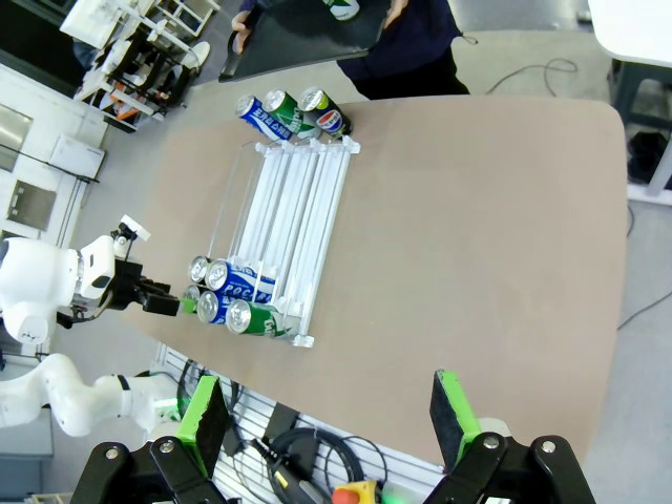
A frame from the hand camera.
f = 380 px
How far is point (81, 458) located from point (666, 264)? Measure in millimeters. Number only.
4367
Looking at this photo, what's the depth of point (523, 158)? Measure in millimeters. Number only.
526
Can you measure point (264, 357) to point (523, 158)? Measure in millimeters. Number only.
570
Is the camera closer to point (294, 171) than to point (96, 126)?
Yes.
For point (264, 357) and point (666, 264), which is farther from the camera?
point (666, 264)
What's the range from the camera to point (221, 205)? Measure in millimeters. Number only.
858
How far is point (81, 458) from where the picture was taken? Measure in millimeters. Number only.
2672
